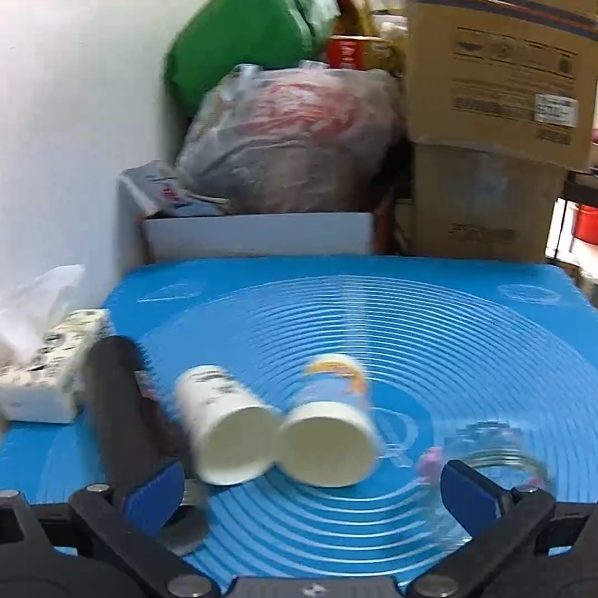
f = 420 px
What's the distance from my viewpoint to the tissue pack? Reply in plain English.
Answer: Around 13.0 inches.
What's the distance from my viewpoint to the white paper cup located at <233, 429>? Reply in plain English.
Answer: Around 11.1 inches.
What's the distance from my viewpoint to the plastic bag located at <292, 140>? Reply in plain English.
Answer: Around 23.1 inches.
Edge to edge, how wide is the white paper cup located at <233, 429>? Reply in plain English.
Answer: I'd put it at 2.4 inches.
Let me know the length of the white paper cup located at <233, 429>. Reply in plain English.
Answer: Roughly 3.7 inches at its longest.
